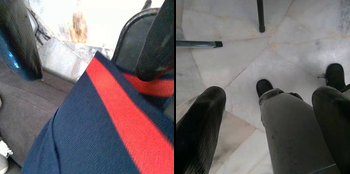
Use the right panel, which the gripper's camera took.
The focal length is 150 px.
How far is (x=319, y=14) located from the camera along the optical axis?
56.0 cm

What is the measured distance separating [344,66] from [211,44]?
20.58 inches

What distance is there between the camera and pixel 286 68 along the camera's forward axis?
57.9 centimetres

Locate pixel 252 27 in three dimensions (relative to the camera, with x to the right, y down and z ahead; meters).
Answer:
(-0.042, -0.228, 0.554)

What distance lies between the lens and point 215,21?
0.545 metres

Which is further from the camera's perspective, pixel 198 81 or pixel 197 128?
pixel 198 81

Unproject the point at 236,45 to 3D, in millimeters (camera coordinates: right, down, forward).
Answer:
(-104, -160, 560)

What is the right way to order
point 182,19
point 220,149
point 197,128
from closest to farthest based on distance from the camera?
point 197,128, point 182,19, point 220,149

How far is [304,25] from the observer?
22.16 inches

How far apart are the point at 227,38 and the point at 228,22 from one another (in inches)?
2.41

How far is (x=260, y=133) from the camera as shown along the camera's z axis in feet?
1.983

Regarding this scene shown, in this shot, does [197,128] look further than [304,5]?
No

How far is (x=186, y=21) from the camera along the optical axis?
541mm

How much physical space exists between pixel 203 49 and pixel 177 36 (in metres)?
0.113

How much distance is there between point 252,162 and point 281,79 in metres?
0.382

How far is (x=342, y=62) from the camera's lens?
0.579 meters

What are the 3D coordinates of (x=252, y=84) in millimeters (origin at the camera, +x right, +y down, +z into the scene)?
(-44, -9, 581)

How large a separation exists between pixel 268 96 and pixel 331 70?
0.406m

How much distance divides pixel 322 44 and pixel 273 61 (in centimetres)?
20.5

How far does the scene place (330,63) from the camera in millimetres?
580

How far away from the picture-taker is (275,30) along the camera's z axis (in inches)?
22.05

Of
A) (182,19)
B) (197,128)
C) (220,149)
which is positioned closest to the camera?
(197,128)
